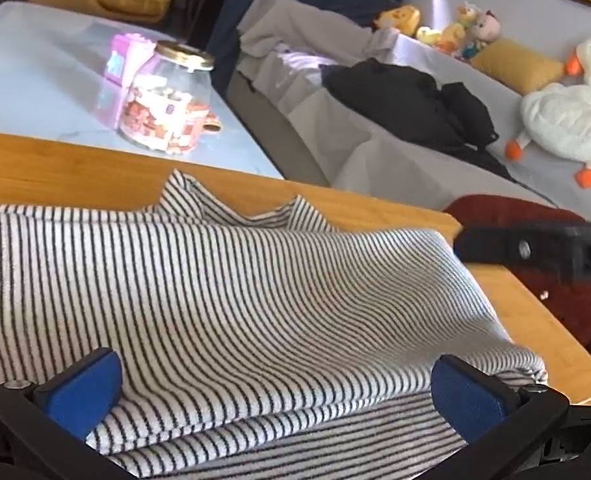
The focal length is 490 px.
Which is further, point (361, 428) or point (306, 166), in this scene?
point (306, 166)

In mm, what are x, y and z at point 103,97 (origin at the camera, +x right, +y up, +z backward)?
(-328, 246, -767)

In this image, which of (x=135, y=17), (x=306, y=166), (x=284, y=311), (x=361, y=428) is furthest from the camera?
(x=135, y=17)

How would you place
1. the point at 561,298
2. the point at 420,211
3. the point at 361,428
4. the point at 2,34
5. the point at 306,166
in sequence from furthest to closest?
the point at 306,166, the point at 2,34, the point at 561,298, the point at 420,211, the point at 361,428

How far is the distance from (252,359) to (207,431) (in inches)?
1.44

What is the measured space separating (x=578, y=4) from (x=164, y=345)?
2.164 metres

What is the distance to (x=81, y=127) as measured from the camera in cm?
63.1

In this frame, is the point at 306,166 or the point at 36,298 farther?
the point at 306,166

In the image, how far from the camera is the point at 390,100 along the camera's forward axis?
4.601ft

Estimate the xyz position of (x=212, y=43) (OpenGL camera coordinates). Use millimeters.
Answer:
(-408, 982, -2271)

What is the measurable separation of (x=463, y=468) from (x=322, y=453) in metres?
0.100

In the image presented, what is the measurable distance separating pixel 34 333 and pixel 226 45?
2.384 meters

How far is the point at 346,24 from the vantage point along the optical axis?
7.464 feet

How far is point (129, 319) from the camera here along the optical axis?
16.5 cm

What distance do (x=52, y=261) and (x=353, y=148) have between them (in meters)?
1.284

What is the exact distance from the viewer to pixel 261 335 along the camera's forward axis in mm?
187

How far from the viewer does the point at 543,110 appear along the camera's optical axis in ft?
4.768

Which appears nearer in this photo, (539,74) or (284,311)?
(284,311)

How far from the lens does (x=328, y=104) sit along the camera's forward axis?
1.527 meters

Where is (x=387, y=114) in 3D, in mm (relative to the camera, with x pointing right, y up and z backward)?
(272, 371, -1394)

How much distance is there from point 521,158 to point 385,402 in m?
1.587

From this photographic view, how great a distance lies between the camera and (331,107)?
4.943 feet

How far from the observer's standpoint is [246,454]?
0.486 feet
